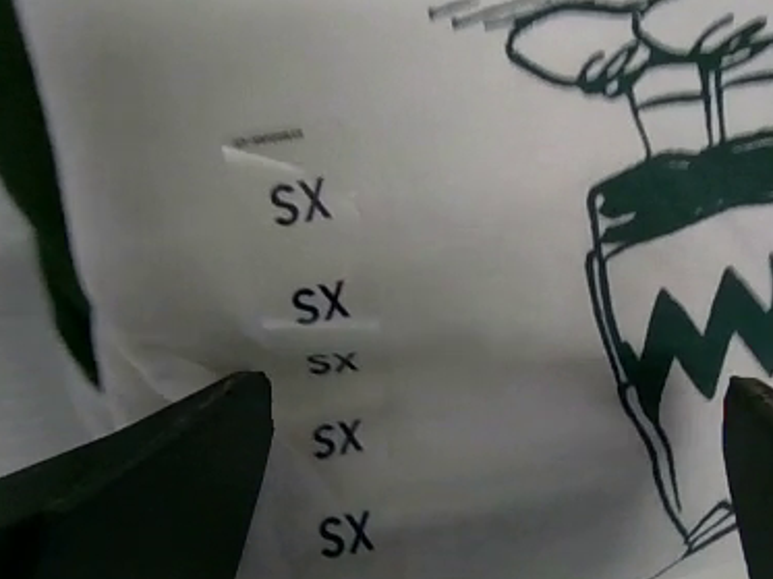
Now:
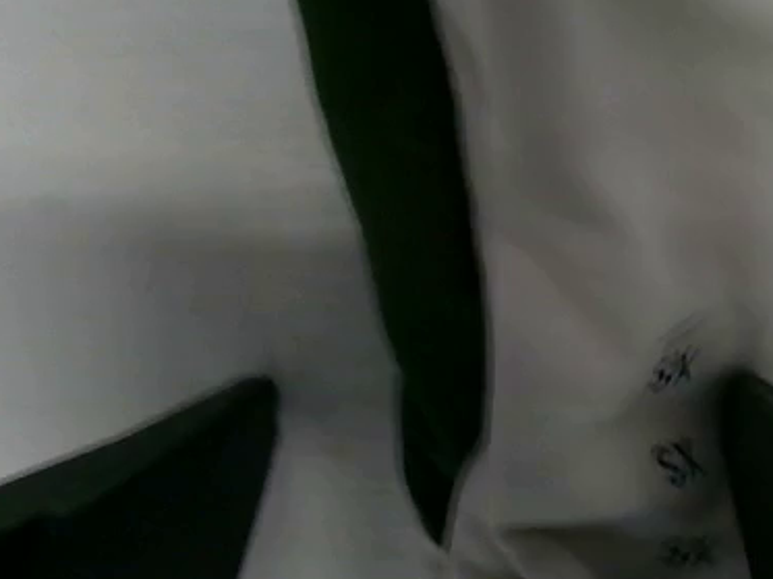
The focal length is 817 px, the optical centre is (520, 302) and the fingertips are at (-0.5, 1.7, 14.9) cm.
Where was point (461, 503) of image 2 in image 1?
[99, 338]
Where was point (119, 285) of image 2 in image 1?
out of view
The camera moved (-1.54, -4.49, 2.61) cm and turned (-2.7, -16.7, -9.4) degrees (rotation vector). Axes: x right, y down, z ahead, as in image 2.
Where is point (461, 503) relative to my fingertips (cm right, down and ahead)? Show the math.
In image 1: (99, 338)
Lens distortion: small
With the camera's turn undone = (99, 338) rotated by (2.7, 16.7, 9.4) degrees = (369, 254)
Shift in y = 254 - 503 = -249 px
Pixels from centre = 254 - 302 = -48 px
Depth = (focal length · move down - pixels from centre · move ahead) / shift = (817 · (-4.49) - (-48) · 2.61) / (-249) = (-3668.33 - (-125.28)) / (-249) = -3543.05 / (-249) = 14.2 cm
Right of the camera = (x - centre x) · depth / focal length = (461 - 520) · 14.2 / 817 = -1.0 cm
Down from the camera = (y - centre y) · depth / focal length = (503 - 302) · 14.2 / 817 = 3.5 cm
From the fingertips = (right, down, depth) - fingertips = (-1.0, 3.5, 14.2) - (-0.5, 1.7, 14.9) = (-0.5, 1.8, -0.7) cm
Would closing now pinch that exact spot? yes
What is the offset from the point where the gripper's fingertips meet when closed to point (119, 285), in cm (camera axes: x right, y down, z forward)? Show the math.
In image 1: out of view, so can't triangulate
Depth by eye ≈ 13.9 cm
Right of the camera = (x - centre x) · depth / focal length = (119 - 520) · 13.9 / 817 = -6.8 cm
Down from the camera = (y - centre y) · depth / focal length = (285 - 302) · 13.9 / 817 = -0.3 cm
From the fingertips = (right, down, depth) - fingertips = (-6.8, -0.3, 13.9) - (-0.5, 1.7, 14.9) = (-6.3, -2.0, -1.0) cm
Would closing now pinch that exact spot? no
